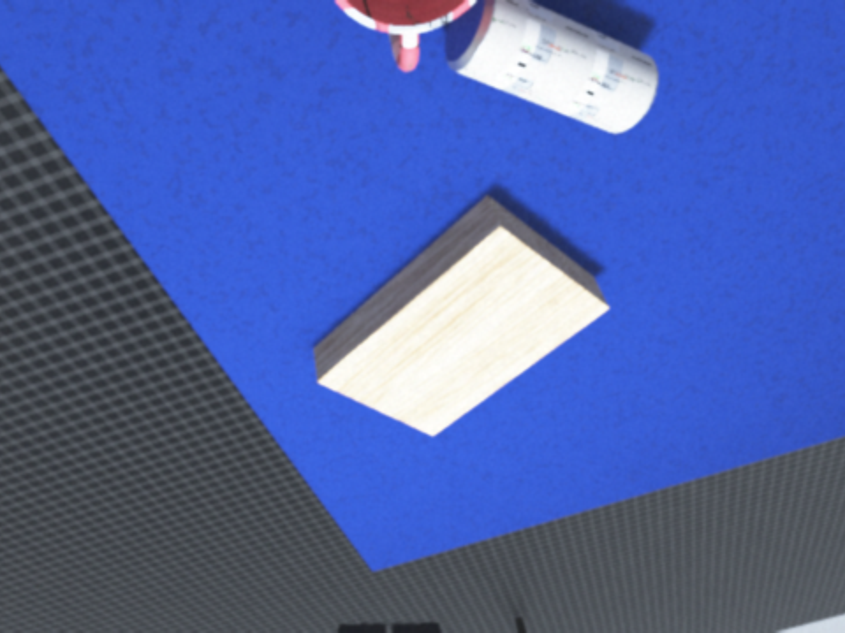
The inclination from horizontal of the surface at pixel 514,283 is 0 degrees.
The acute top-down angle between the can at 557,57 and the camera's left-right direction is 28 degrees.
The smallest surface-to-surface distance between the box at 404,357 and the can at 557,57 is 0.092 metres.
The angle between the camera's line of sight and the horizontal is 43 degrees.
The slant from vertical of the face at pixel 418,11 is 0 degrees.
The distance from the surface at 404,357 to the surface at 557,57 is 0.283 metres.
